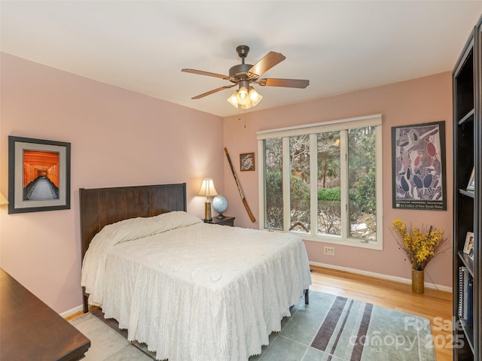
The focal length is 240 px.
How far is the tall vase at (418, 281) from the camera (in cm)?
280.5
